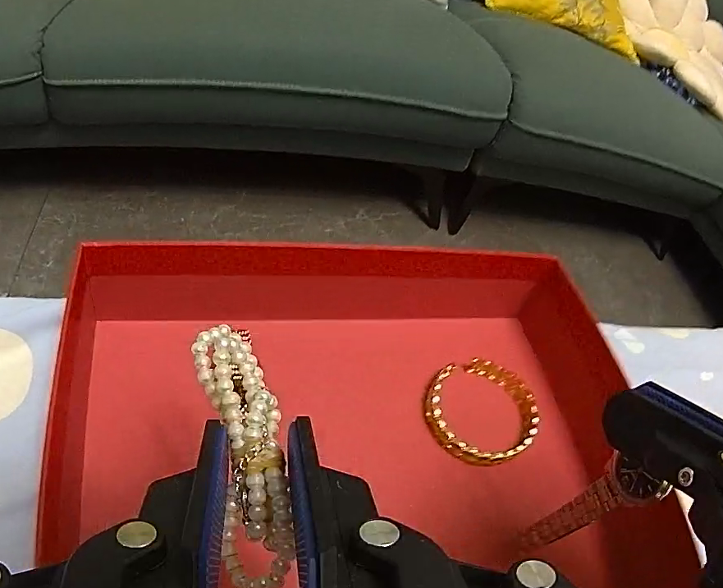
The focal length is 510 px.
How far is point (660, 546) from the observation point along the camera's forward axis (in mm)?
177

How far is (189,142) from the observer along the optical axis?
68.9cm

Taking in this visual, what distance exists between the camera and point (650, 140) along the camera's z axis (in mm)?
841

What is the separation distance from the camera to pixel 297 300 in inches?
9.34

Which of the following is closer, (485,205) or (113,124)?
(113,124)

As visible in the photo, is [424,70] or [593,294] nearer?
[424,70]

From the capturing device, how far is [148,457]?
17.9 cm

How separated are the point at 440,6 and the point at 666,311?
0.84m

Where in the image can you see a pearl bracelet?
(235, 368)

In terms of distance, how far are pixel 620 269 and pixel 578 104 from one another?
0.49 m

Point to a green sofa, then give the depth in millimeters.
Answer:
(260, 48), 613 millimeters

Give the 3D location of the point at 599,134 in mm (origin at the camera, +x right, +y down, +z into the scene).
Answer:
(429, -276, 798)

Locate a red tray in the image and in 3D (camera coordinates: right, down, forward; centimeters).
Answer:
(309, 257), at (-2.2, -1.6, 22.1)

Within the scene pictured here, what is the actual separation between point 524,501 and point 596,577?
55mm

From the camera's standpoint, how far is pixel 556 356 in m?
0.26

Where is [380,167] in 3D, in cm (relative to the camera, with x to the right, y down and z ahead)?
(4.8, -28.2, 111.6)

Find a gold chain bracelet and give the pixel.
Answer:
[482,413]

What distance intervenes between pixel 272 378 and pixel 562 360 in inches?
5.98

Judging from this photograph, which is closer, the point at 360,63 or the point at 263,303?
the point at 263,303

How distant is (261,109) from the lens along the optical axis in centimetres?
65.1

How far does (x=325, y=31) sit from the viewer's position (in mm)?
653
